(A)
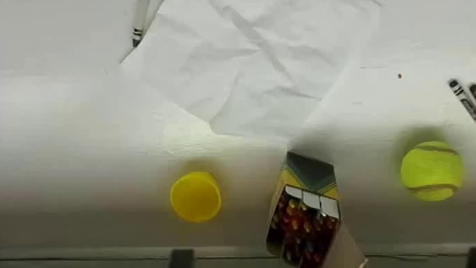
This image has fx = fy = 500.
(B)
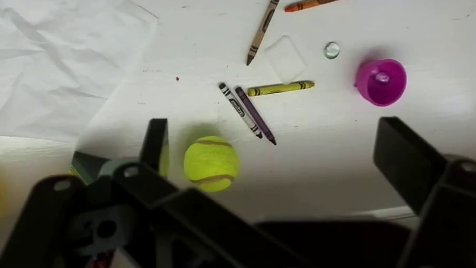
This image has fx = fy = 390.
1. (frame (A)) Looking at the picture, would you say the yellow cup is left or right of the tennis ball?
Left.
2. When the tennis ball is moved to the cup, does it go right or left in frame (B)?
Right.
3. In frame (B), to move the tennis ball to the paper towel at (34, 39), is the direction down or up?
Up.
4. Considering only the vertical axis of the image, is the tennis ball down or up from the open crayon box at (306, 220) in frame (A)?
Up.
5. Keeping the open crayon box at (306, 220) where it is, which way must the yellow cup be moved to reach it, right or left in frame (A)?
Right.
